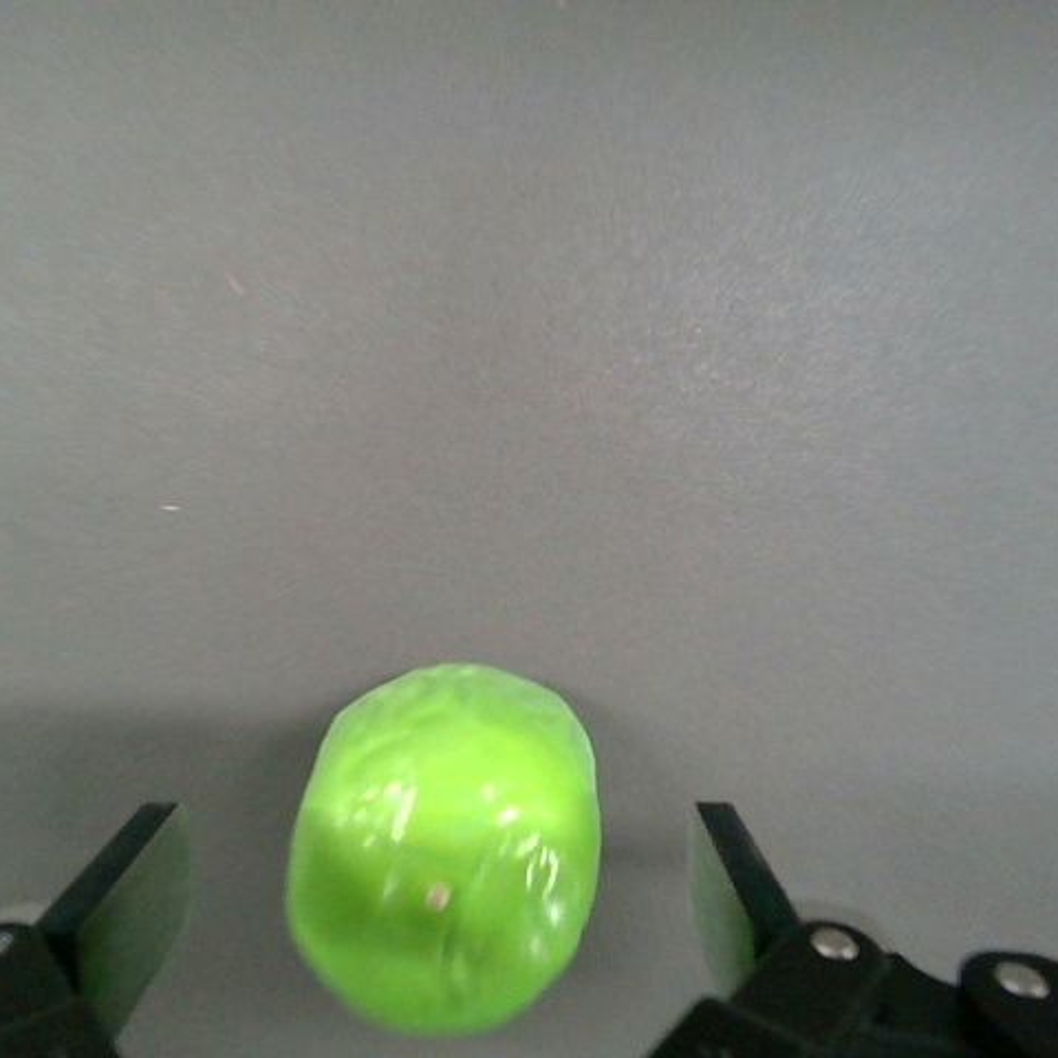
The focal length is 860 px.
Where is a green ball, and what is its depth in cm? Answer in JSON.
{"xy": [444, 843], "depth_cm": 15.3}
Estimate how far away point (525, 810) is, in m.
0.16
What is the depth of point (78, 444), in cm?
23.4
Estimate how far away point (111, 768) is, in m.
0.23
